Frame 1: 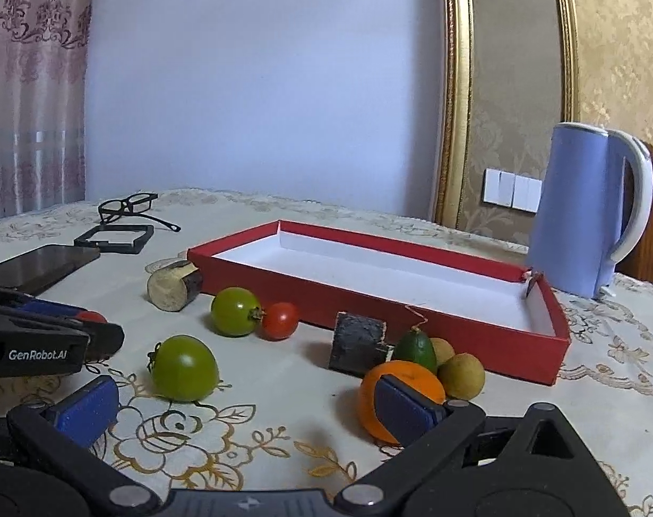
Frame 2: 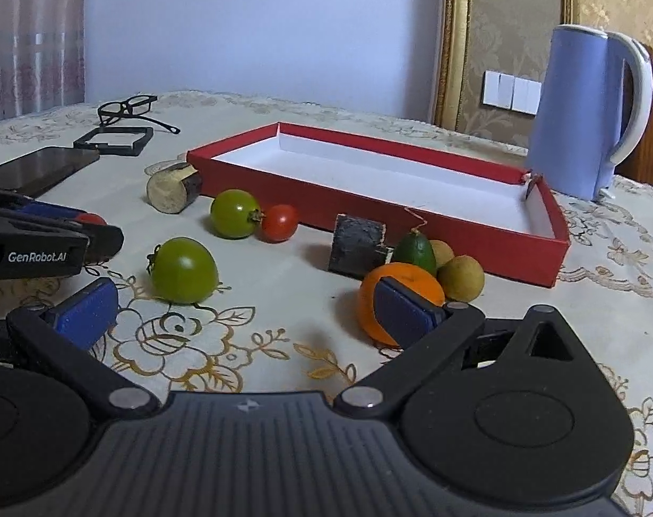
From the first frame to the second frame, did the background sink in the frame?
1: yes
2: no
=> 2
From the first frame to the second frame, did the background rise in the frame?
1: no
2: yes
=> 2
